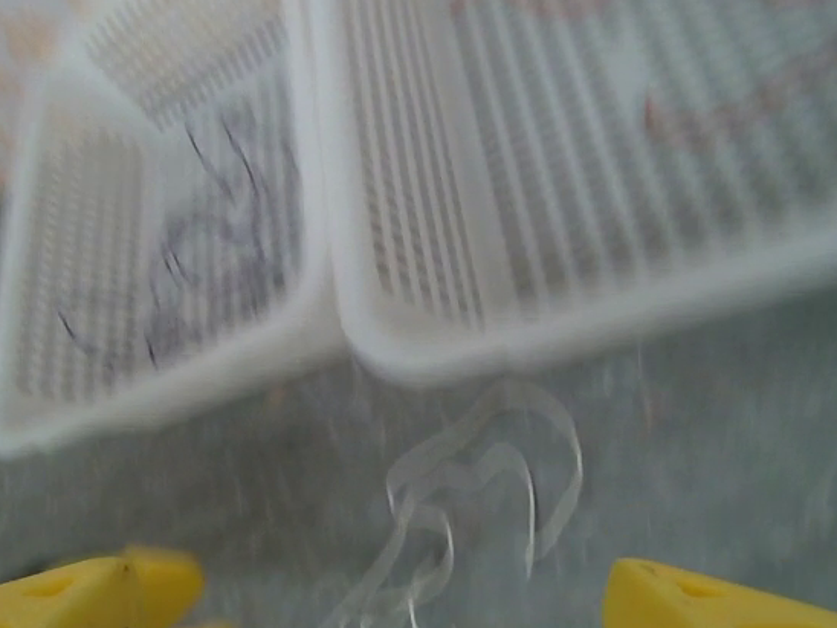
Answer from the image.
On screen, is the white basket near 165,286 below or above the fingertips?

above

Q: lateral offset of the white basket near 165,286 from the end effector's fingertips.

left by 6.3 in

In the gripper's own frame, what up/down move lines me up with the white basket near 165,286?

down by 3.1 in

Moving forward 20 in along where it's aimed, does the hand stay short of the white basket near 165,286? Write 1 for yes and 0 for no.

0

